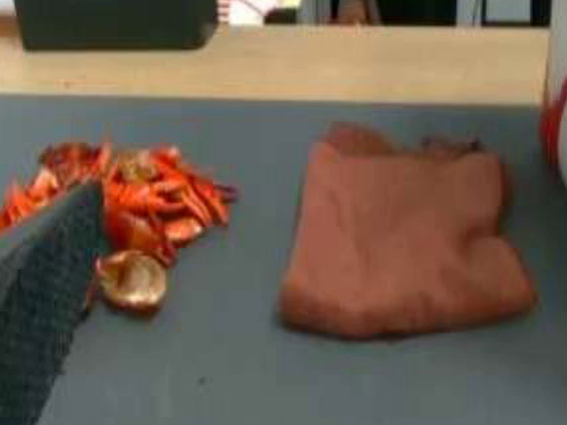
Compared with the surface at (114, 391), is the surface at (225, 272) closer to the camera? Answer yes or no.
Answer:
no
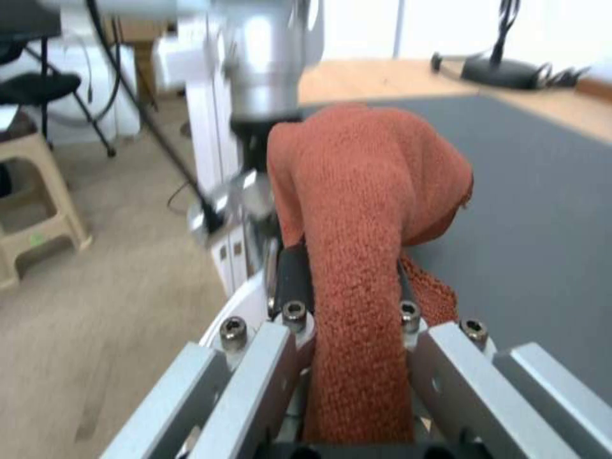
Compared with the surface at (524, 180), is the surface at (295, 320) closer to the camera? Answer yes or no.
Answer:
yes
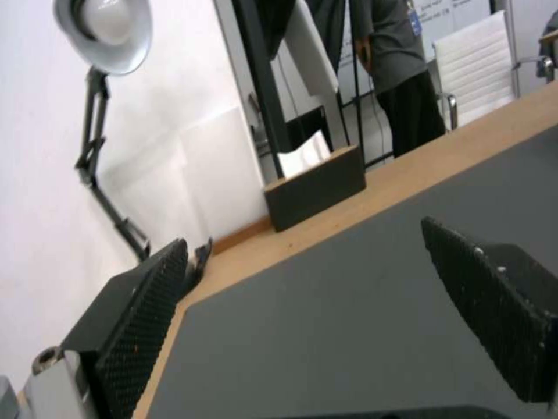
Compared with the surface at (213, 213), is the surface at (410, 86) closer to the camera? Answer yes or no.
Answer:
no
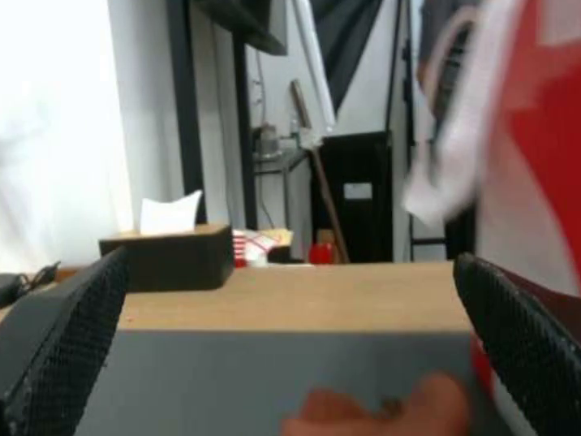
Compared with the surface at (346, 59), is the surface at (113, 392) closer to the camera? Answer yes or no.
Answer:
yes
